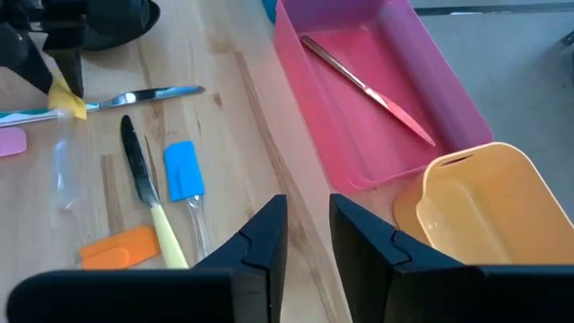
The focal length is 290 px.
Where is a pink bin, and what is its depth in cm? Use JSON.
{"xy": [369, 31], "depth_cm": 44.2}
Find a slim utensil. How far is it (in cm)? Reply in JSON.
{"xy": [391, 107], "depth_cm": 38.4}
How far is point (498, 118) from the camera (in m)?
1.691
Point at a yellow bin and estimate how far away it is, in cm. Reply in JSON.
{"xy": [479, 209], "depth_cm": 35.1}
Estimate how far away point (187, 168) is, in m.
0.290
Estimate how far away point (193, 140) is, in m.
0.311
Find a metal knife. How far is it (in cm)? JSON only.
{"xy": [19, 119], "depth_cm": 27.2}
